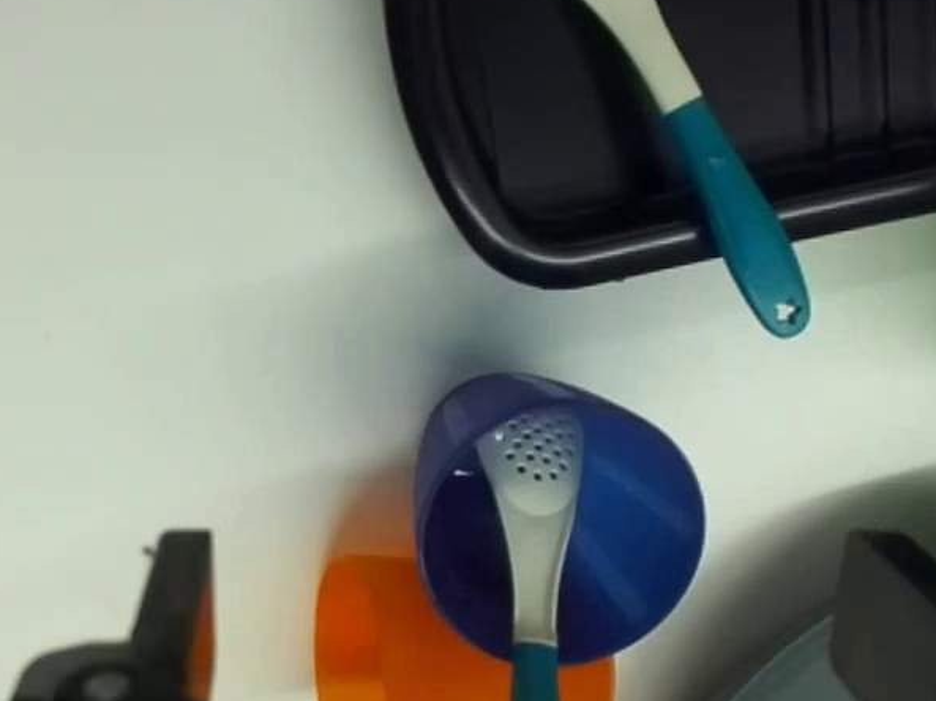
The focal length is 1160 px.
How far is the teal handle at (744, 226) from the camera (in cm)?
33.0
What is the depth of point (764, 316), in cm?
32.9
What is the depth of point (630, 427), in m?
0.317
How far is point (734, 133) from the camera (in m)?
0.355
